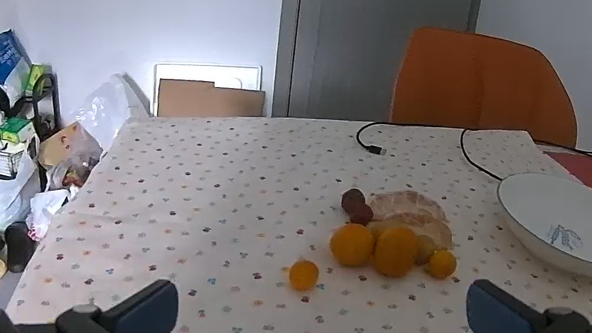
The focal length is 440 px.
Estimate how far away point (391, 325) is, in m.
0.321
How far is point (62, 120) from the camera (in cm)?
174.4
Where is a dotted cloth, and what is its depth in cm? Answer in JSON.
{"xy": [206, 204], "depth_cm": 44.2}
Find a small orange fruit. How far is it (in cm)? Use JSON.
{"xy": [353, 242], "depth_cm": 37.3}
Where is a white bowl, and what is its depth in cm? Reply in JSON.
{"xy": [575, 228], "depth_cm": 47.7}
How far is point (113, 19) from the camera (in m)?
1.607
